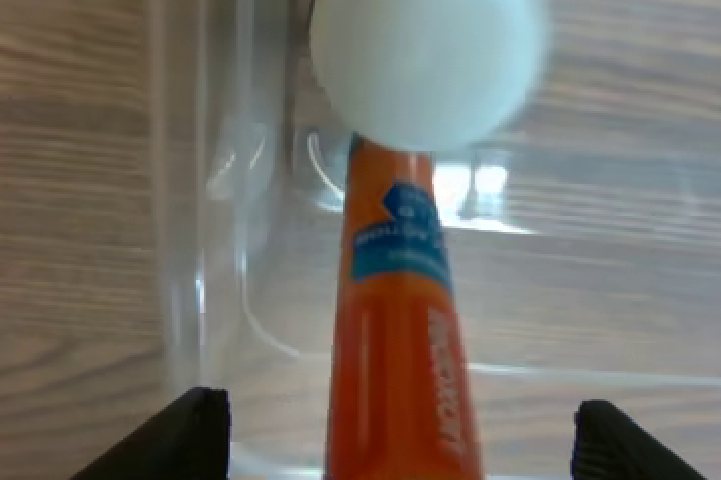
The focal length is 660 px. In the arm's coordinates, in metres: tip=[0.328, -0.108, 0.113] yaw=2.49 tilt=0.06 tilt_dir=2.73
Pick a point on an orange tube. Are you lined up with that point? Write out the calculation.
Orange tube: pixel (396, 353)
Going straight down, the gripper lands at: (378, 198)
Gap right in the image ~ 0.003 m
Gap up in the image ~ -0.007 m
Image right, in the arm's axes = (cos(yaw), sin(yaw)) = (cos(2.49), sin(2.49)) = (-0.795, 0.606)
Image up, in the arm's axes = (-sin(yaw), cos(yaw)) = (-0.606, -0.795)
Move = gap right * image right + gap up * image up = 0.003 * (-0.795, 0.606) + (-0.007) * (-0.606, -0.795) = (0.002, 0.007) m
New position = tip + move = (0.328, -0.108) + (0.002, 0.007) = (0.330, -0.101) m
Distance to move = sqrt(0.002**2 + 0.007**2) = 0.007 m
Lined up (within 0.02 m)? 0.007 < 0.02, so yes
